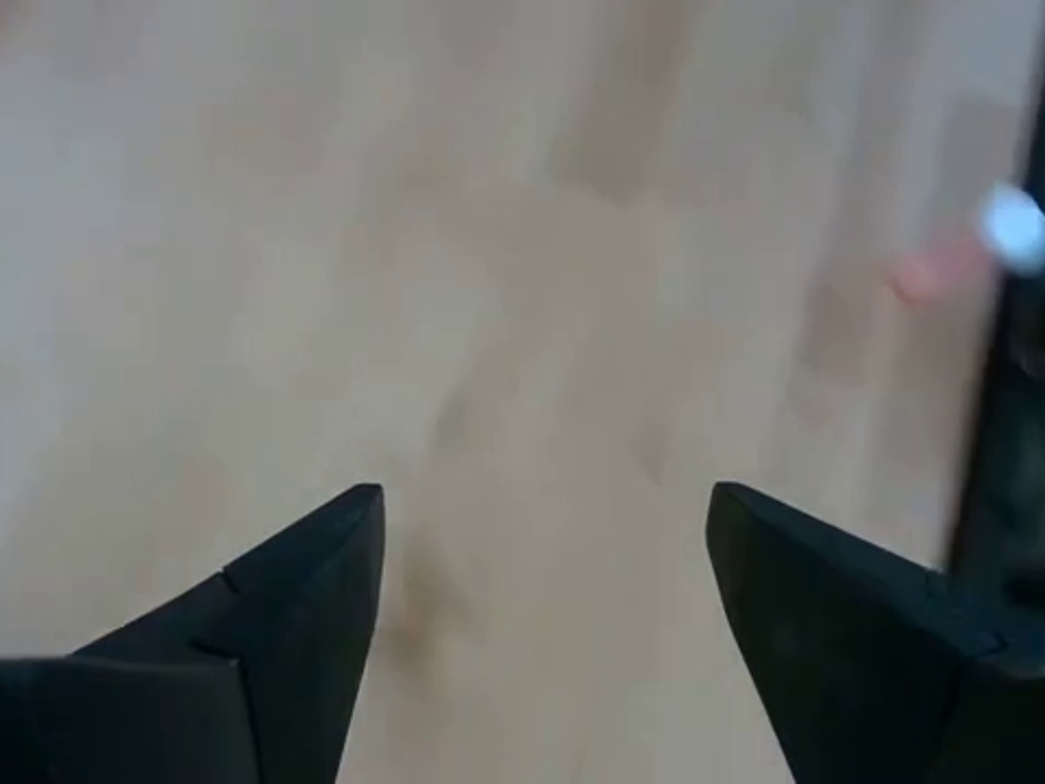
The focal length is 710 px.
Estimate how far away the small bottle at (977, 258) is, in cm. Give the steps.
Actual size ≈ 6.6 cm
Edge pixels: (918, 304), (1041, 211)
Size in pixels = √((1041 − 918)² + (304 − 211)²) = 154 px
Depth = focal length × actual size / size in pixels = 710 × 6.6 / 154 = 30.4 cm
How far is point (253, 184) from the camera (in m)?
0.305
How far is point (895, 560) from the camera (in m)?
0.075
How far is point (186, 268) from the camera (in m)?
0.294
